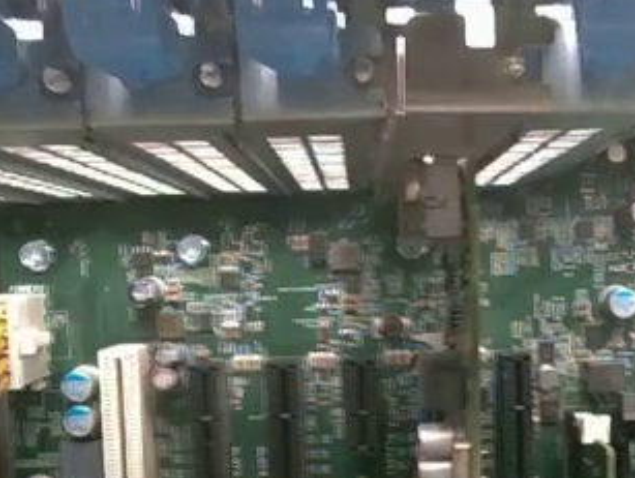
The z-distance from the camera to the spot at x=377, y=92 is 4.4 inches.
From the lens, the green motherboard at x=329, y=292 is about 8.7 inches away.
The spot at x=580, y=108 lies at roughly 4.4 inches from the camera.
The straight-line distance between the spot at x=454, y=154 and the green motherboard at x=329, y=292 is 3.2 inches.
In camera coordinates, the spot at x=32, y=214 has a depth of 8.8 inches.
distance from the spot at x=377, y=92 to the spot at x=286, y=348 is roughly 4.7 inches
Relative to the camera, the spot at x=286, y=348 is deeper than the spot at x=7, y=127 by 4.1 inches.
